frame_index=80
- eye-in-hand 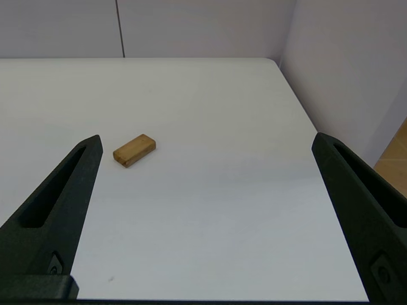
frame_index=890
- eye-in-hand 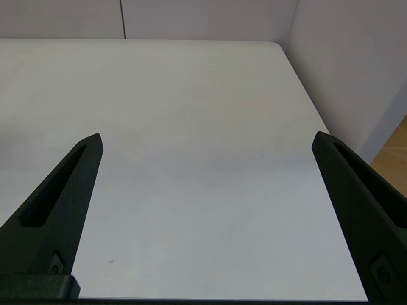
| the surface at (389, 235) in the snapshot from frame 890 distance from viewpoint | 78 millimeters |
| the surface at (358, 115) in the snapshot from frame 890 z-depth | 411 millimeters |
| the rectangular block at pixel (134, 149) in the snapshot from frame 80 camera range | 389 millimeters |
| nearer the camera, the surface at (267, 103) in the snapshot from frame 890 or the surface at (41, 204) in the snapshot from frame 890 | the surface at (41, 204) in the snapshot from frame 890 |
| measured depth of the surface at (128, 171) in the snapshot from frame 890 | 350 millimeters |
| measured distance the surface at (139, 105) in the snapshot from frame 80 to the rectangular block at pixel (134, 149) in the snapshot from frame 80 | 149 millimeters |
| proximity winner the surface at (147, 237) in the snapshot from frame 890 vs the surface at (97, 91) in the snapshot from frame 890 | the surface at (147, 237) in the snapshot from frame 890 |
